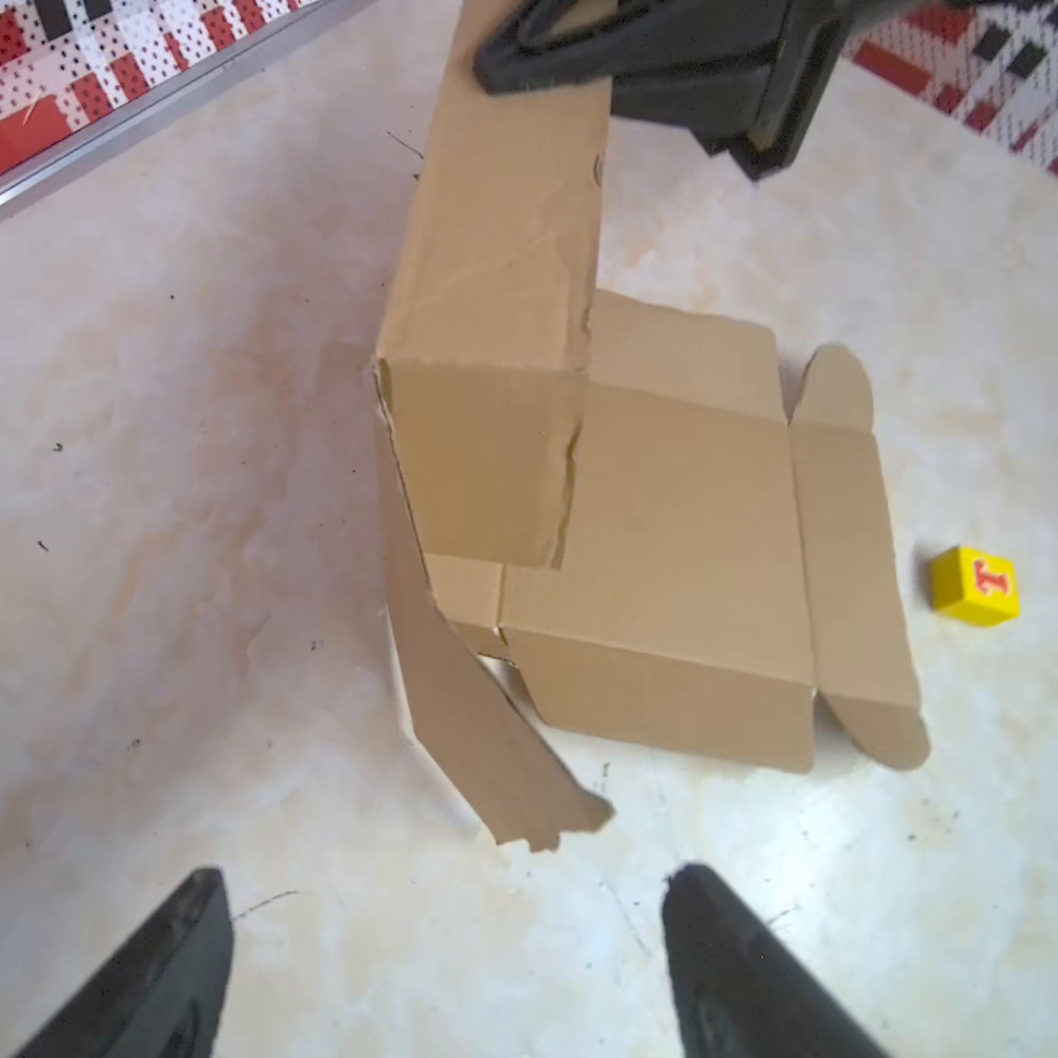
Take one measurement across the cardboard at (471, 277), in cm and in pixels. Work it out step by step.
True size ≈ 4.6 cm
Opposite edges: (398, 271), (592, 289)
Apparent size = √((592 − 398)² + (289 − 271)²) = 195 px
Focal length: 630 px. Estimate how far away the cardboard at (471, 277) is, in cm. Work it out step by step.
Depth = focal length × true size ÷ apparent size = 630 × 4.6 ÷ 195 = 14.9 cm
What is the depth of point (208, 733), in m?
0.25
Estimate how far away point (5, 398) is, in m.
0.30
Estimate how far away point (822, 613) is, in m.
0.29
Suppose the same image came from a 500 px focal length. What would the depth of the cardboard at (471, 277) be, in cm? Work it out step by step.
Depth = focal length × true size ÷ apparent size = 500 × 4.6 ÷ 195 = 11.8 cm
